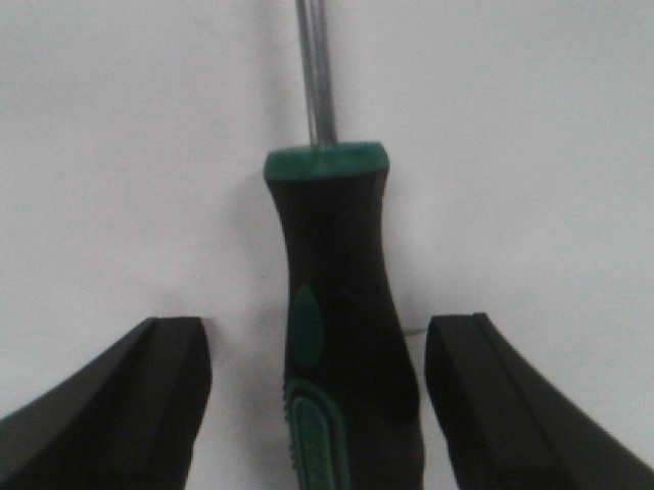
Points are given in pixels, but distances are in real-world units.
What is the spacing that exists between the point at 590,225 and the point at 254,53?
10.2 cm

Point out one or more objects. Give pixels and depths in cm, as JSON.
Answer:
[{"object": "white counter", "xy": [123, 154], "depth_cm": 12.0}]

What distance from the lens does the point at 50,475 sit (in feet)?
0.211

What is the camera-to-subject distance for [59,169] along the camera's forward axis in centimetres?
12.0

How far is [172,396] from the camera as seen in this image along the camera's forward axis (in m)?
0.090

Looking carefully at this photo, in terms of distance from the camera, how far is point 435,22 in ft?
0.404

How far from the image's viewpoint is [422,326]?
0.469 ft

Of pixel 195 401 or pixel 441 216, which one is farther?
pixel 441 216

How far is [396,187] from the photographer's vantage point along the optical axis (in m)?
0.134

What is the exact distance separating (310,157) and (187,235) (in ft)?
0.141

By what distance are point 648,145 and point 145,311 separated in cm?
14.1

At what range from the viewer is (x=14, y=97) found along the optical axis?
4.55 inches

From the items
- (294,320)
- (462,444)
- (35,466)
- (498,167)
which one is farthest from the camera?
(498,167)

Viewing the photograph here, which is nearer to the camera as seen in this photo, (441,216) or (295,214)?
(295,214)

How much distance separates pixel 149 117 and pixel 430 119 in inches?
2.71

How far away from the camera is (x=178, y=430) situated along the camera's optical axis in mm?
91

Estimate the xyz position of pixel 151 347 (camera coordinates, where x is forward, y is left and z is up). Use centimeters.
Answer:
(10.2, 3.3, -2.5)

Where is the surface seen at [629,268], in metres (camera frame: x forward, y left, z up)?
(0.141, -0.087, -0.013)
